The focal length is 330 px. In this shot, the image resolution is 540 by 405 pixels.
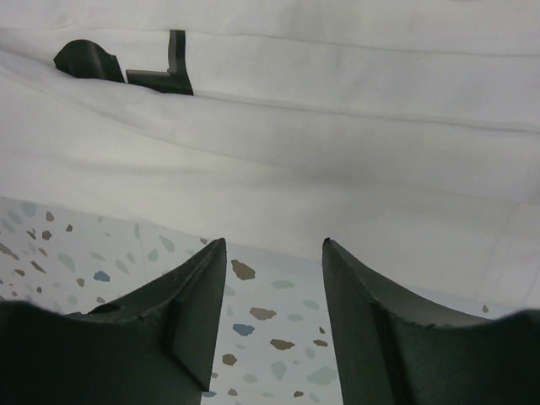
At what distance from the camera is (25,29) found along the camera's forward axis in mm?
212

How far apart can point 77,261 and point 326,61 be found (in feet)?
0.87

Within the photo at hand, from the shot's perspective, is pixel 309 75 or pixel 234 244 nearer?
pixel 309 75

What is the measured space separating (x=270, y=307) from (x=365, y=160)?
129 millimetres

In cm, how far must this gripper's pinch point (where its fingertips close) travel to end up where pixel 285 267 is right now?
7.8

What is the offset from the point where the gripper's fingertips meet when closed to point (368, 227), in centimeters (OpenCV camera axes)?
(5.5, -0.6, 4.4)

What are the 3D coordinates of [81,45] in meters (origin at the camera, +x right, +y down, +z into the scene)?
(-0.120, -0.100, 0.202)

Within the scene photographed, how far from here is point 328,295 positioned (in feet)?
0.44

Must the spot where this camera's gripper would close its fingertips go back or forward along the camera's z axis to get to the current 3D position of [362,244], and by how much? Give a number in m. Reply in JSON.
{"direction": "forward", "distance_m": 0.049}

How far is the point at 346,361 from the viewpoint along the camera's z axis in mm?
100

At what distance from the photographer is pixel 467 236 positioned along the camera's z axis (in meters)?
0.18

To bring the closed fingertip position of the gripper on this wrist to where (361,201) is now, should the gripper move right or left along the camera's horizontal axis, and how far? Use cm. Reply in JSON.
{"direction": "right", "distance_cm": 4.9}

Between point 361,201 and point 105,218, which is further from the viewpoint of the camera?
point 105,218

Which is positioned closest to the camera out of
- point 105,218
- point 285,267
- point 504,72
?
point 504,72

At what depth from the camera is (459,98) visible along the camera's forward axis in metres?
0.15

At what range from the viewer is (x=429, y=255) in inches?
7.40

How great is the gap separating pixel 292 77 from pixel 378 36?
0.149ft

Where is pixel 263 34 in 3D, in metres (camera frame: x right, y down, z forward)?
(-0.007, -0.089, 0.169)

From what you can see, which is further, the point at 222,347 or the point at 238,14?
the point at 222,347

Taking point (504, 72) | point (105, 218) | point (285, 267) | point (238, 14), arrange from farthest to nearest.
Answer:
1. point (105, 218)
2. point (285, 267)
3. point (238, 14)
4. point (504, 72)

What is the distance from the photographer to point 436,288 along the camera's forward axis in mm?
196

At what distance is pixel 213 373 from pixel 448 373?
11.39 inches

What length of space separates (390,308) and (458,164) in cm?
12.0

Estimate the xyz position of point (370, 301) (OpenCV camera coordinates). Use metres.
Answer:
(0.023, 0.023, 0.080)

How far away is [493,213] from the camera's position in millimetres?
168

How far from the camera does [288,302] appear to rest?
0.774ft

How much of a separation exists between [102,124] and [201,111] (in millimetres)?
77
